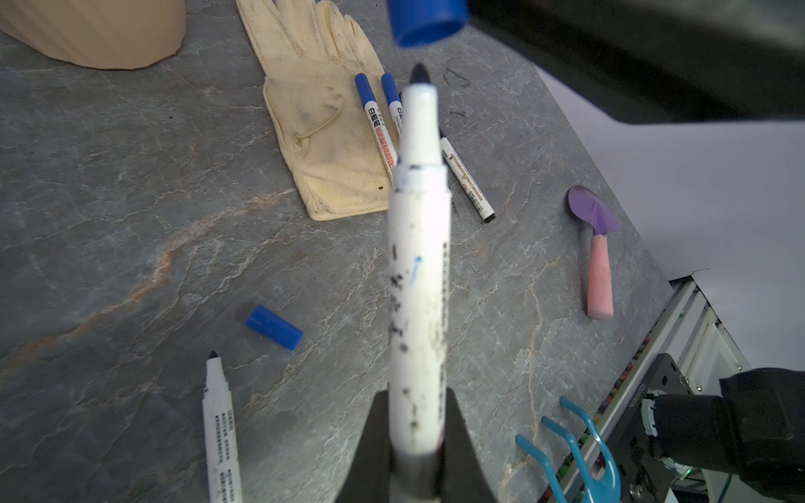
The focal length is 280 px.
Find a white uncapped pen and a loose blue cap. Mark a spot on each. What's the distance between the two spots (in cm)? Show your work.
White uncapped pen: pixel (419, 261), depth ≈ 5.5 cm
Loose blue cap: pixel (275, 327), depth ≈ 18.1 cm
Gap in the image plane ≈ 9.8 cm
Depth gap = 18.1 − 5.5 = 12.6 cm
Distance = √(gap in the image plane² + depth gap²) = √(9.8² + 12.6²) = 16.0 cm
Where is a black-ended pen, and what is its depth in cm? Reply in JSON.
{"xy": [466, 178], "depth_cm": 31.1}
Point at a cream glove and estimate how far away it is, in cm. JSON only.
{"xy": [322, 130], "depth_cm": 25.8}
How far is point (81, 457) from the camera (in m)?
0.136
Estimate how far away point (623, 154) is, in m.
0.475
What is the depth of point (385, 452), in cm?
6.6
